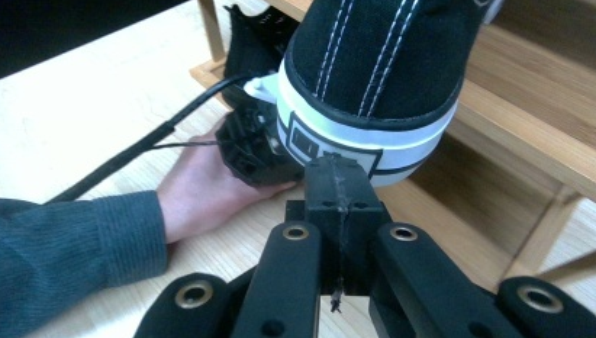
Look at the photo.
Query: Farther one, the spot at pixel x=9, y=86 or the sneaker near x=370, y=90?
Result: the spot at pixel x=9, y=86
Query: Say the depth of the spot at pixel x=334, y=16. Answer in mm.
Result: 125 millimeters
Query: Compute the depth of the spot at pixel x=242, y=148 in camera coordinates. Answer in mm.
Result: 251 millimeters
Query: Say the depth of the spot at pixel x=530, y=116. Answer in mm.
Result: 157 millimeters
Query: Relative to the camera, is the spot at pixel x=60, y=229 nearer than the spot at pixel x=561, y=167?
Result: no
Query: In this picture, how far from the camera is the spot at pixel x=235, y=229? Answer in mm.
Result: 322 millimeters
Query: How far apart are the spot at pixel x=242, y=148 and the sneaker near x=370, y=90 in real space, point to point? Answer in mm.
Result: 142 millimeters
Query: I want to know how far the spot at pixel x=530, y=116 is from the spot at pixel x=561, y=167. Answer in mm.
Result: 29 millimeters
